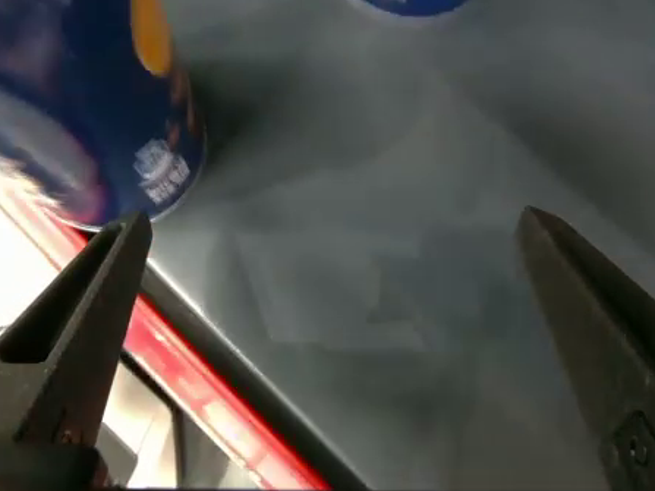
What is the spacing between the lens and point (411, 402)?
16.3 centimetres

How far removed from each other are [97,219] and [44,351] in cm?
8.2

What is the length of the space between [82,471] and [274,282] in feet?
0.339

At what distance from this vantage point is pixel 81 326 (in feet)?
0.271

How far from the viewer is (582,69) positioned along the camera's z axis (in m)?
0.201

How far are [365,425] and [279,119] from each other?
0.364 ft

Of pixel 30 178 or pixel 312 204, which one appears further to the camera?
pixel 312 204

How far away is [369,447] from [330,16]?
6.28 inches

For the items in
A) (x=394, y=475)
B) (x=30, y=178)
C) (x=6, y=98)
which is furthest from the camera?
(x=394, y=475)

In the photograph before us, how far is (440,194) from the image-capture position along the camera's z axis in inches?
7.10

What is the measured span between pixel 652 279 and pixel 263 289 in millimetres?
143

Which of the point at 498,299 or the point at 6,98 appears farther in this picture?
the point at 498,299

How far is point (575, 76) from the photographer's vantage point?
0.200 m

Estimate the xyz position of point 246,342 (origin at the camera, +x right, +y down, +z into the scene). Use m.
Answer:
(-0.027, 0.032, 0.159)

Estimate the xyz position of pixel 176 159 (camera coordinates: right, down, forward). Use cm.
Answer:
(-4.7, -2.7, 14.7)

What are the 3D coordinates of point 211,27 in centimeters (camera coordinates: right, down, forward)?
(-4.5, -8.5, 18.4)

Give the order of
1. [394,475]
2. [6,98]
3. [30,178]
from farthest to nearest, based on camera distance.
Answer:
[394,475]
[30,178]
[6,98]

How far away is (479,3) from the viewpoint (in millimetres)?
200

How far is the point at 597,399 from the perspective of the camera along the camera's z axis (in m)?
0.093

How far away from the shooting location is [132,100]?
0.110 m

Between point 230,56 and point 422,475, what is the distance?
0.533 ft

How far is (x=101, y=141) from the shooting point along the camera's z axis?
113 mm

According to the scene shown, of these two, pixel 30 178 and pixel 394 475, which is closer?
pixel 30 178
